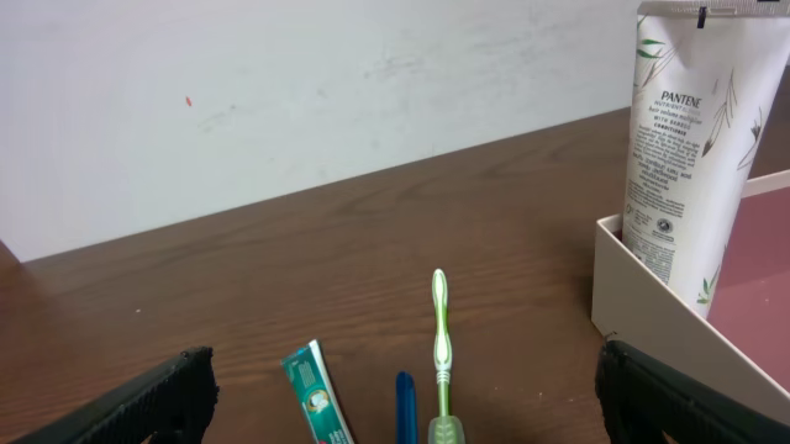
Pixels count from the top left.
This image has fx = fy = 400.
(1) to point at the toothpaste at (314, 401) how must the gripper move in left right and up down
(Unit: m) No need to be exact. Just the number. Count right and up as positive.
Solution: -0.06, -0.16
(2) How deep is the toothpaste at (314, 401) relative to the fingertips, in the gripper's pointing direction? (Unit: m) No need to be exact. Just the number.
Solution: 0.12
